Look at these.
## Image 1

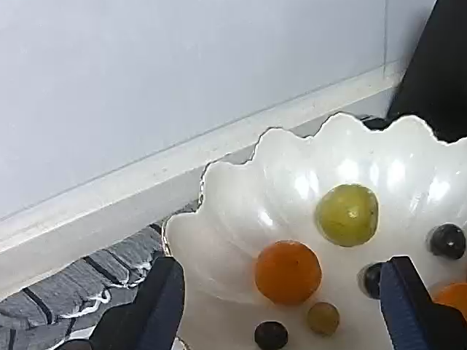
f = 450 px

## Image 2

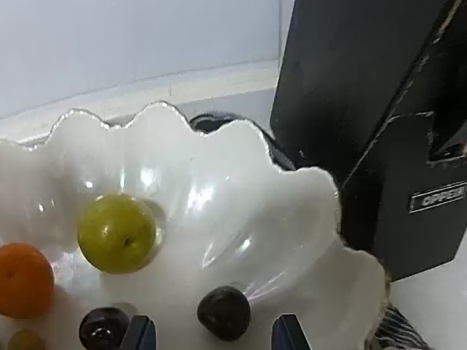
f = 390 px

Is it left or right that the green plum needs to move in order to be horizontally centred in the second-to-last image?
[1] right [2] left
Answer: 2
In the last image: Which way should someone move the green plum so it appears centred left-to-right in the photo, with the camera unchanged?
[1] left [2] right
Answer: 2
